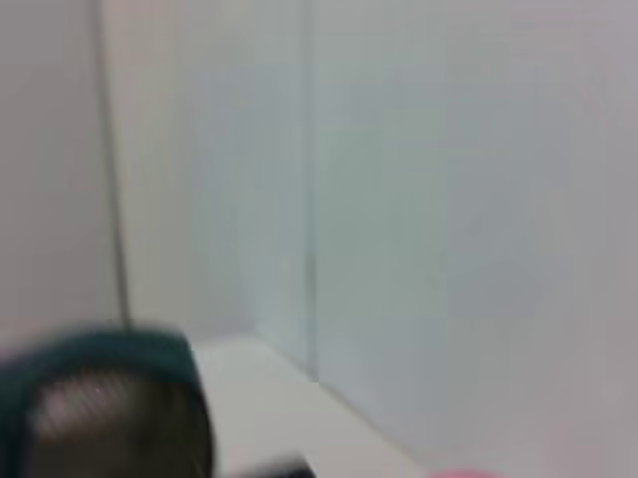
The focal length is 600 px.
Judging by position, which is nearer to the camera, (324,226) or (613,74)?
(613,74)

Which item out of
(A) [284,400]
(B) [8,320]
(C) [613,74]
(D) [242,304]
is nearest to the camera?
(C) [613,74]

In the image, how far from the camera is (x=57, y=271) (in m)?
1.219

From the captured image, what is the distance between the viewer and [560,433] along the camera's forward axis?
1.337 feet

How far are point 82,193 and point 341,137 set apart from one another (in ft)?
2.710

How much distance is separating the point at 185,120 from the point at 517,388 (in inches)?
21.99

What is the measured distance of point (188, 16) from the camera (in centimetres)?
73.5

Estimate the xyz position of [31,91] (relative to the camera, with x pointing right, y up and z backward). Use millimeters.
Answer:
(-545, 279, -1129)

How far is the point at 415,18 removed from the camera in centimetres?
44.5

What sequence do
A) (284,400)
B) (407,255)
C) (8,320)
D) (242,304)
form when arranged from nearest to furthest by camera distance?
1. (407,255)
2. (284,400)
3. (242,304)
4. (8,320)

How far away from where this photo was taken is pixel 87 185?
3.935ft

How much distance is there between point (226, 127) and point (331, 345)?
0.286 meters

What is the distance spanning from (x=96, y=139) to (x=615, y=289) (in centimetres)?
105.4

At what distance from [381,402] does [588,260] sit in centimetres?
26.0

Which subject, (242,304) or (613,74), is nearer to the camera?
(613,74)

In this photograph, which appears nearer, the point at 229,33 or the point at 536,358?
the point at 536,358

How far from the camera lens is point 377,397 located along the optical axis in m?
0.565

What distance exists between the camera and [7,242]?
118.1 centimetres

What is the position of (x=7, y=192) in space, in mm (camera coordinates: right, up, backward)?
(-607, 93, -1162)

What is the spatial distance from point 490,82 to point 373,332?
0.818 ft

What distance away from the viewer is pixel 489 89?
405 mm

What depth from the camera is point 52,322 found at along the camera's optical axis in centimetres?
124.3

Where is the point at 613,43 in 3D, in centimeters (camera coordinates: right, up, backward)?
(15.8, 10.9, -33.6)
